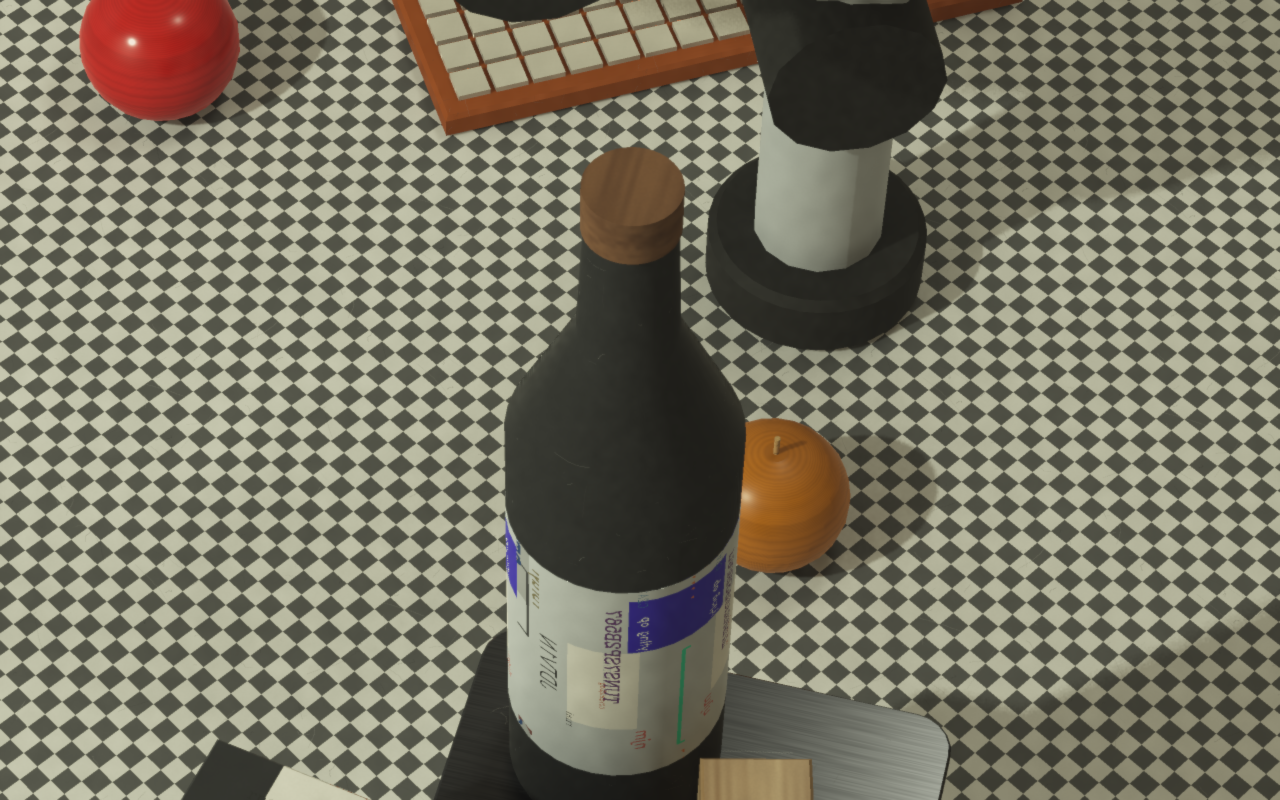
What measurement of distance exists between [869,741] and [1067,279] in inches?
16.81

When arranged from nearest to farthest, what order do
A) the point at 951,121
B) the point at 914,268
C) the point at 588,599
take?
the point at 588,599, the point at 914,268, the point at 951,121

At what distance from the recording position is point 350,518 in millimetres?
1470

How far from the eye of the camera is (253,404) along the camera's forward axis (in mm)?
1507

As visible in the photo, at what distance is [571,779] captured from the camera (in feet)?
3.757

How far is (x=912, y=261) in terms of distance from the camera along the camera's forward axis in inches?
59.99

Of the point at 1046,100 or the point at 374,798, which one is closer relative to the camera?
the point at 374,798

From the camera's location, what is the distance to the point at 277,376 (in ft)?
4.979

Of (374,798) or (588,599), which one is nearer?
(588,599)

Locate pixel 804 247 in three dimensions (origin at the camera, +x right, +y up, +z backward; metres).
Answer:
(0.074, 0.069, -1.506)

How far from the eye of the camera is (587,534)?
102.7 centimetres

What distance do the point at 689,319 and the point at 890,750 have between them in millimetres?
393

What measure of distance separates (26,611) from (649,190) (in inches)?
22.58

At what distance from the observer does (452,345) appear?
1531 millimetres

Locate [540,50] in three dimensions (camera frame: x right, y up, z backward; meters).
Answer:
(-0.049, 0.170, -1.625)

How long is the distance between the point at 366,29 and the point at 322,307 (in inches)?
7.01

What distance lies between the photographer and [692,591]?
3.481ft

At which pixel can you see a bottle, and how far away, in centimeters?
(621, 515), 101.9 centimeters
